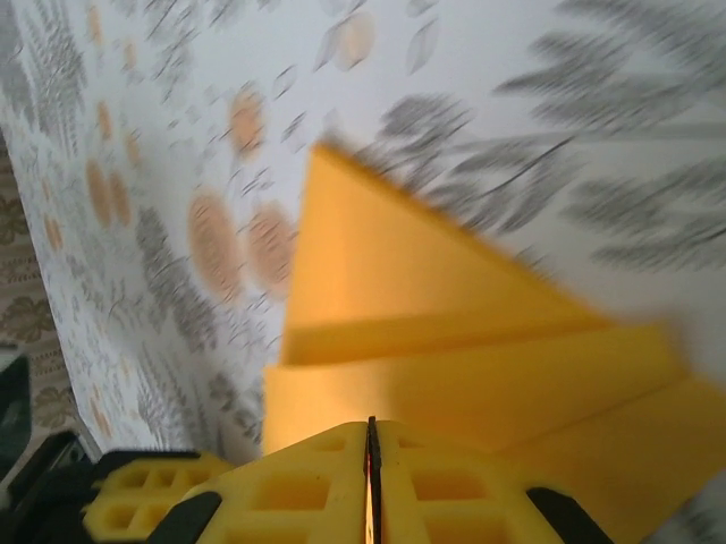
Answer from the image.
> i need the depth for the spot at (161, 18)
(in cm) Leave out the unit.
14.9
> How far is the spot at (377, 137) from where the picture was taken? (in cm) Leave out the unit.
9.2
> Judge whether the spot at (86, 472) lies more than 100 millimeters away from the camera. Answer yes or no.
yes
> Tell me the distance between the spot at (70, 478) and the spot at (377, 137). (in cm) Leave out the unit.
18.1
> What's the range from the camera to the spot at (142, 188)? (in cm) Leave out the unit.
20.3
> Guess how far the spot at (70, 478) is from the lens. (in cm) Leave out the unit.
17.3
